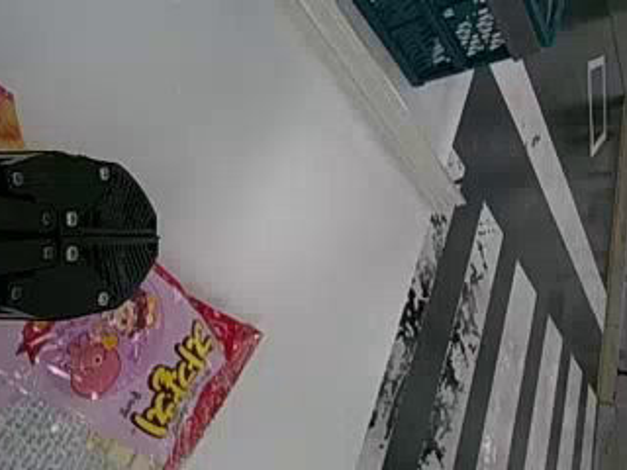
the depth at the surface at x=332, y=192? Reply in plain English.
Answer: It's roughly 438mm from the lens.
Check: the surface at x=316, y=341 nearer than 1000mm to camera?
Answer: yep
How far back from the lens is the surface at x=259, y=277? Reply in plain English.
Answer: Roughly 363mm from the viewpoint.
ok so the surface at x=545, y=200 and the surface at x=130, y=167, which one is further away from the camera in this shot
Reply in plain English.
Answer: The surface at x=545, y=200, I'd say.
